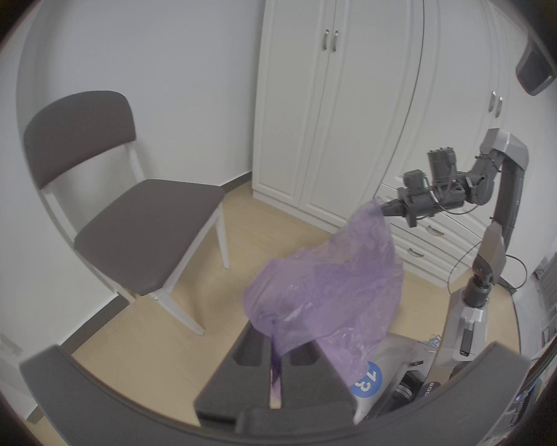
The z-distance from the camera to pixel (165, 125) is 611mm.
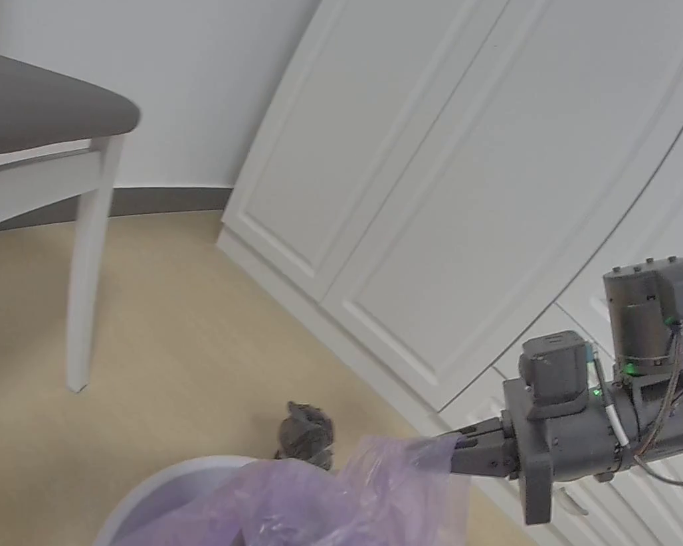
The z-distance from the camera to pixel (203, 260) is 935mm.
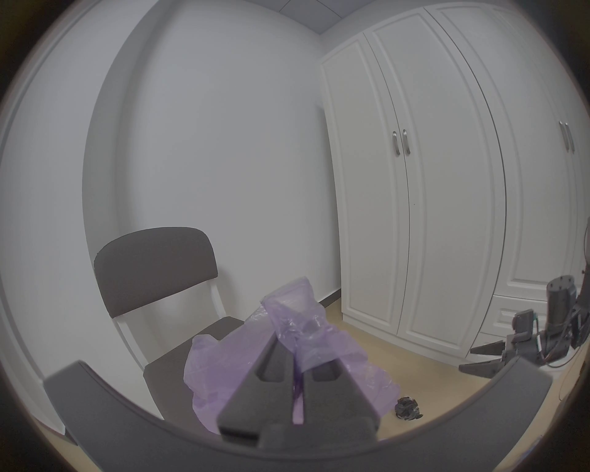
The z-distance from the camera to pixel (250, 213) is 805mm.
